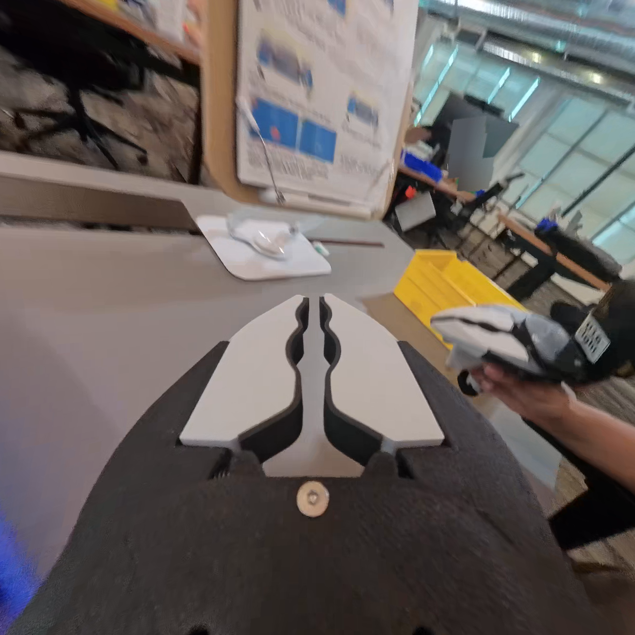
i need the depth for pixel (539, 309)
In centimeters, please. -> Around 373.6 cm.
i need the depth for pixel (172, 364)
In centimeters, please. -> Around 26.9 cm.
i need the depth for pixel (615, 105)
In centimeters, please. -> Around 454.0 cm.
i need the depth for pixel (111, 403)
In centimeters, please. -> Around 22.3 cm.
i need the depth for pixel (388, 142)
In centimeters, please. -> Around 42.4 cm.
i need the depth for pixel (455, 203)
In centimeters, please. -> Around 351.6 cm.
